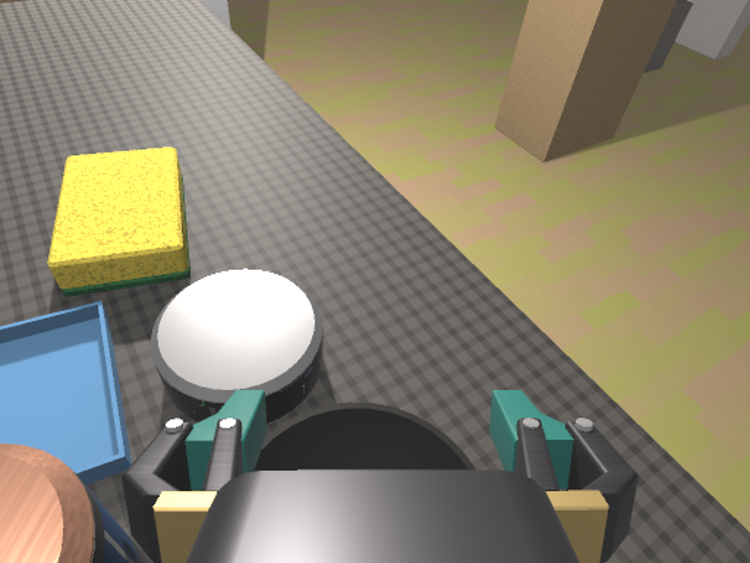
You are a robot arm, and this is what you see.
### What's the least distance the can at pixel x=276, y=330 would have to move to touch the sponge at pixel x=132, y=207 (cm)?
3.4

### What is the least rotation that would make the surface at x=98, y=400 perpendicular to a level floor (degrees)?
90

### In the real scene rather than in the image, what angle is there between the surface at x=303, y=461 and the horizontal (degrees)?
54

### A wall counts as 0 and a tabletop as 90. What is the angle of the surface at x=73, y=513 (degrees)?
45

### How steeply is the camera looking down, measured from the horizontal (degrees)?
46

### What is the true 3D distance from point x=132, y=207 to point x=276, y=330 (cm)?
14.3

